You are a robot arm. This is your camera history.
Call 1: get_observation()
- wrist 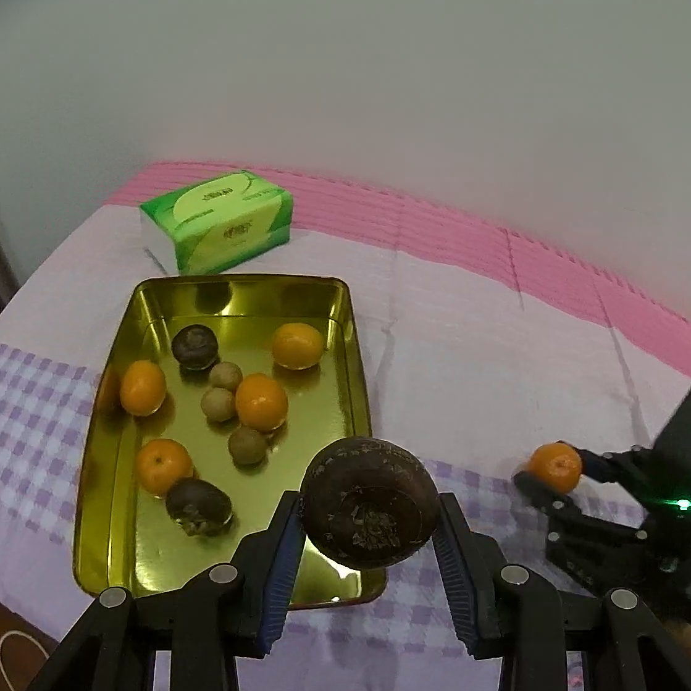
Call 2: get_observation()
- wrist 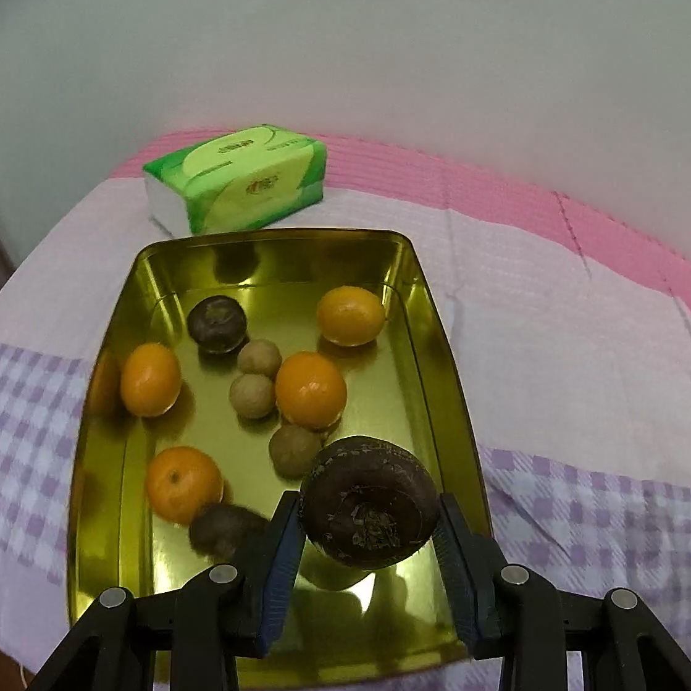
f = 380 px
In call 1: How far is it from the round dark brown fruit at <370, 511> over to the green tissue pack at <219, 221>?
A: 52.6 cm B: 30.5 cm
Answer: B
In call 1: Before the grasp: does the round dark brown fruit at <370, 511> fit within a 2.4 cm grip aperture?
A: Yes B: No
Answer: B
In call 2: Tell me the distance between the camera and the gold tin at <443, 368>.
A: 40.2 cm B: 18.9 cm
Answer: B
